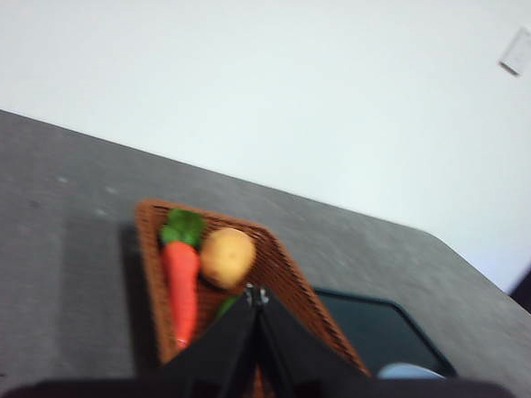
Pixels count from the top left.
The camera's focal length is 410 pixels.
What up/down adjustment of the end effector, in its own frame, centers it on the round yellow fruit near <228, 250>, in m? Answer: 0.125 m down
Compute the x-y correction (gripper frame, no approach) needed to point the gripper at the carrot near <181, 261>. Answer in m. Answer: 0.080 m to the left; 0.123 m down
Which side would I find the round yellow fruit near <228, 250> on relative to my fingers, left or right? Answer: left
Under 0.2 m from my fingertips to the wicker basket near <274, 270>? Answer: no
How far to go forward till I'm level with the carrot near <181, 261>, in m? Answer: 0.274 m
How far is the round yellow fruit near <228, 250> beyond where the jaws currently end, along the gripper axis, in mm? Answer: 304 mm
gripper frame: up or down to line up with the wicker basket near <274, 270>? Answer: down
